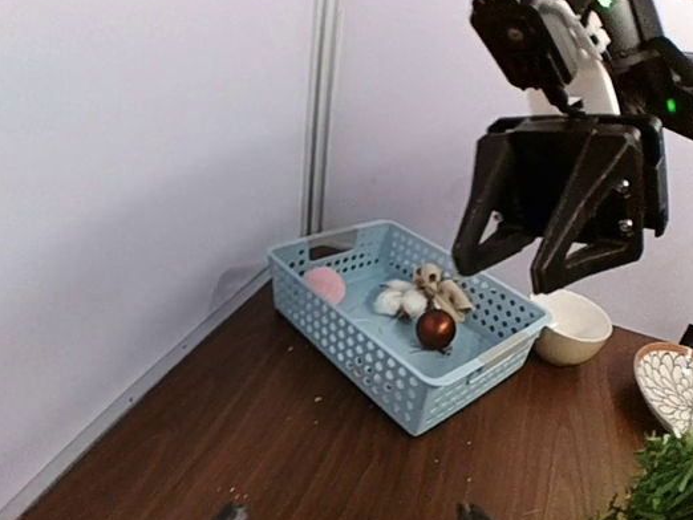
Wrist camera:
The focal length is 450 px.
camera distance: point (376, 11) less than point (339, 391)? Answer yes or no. no
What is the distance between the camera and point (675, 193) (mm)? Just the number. 559
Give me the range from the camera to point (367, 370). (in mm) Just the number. 428
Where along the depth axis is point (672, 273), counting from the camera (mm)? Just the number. 603
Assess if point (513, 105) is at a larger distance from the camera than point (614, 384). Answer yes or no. yes
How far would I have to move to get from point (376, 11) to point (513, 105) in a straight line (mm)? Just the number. 257
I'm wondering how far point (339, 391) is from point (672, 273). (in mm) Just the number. 579
